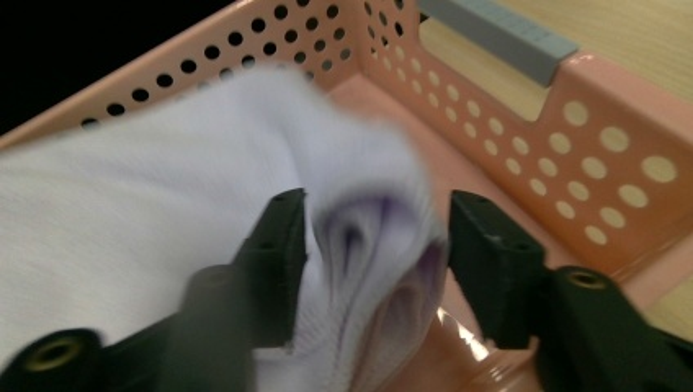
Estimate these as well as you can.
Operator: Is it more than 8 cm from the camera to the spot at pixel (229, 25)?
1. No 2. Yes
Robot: 2. Yes
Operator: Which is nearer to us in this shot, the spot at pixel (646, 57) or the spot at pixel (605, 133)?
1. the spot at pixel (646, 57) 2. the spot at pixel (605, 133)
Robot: 2. the spot at pixel (605, 133)
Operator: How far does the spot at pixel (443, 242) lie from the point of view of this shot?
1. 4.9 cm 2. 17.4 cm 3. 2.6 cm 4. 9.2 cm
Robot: 4. 9.2 cm
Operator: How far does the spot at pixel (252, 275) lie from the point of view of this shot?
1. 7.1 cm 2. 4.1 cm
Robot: 1. 7.1 cm
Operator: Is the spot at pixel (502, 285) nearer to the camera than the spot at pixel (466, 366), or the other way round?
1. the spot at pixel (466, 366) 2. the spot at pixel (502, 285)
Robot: 2. the spot at pixel (502, 285)
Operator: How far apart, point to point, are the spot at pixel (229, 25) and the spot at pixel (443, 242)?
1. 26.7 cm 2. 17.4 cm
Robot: 2. 17.4 cm
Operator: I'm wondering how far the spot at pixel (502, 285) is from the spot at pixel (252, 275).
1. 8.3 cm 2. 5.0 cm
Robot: 2. 5.0 cm
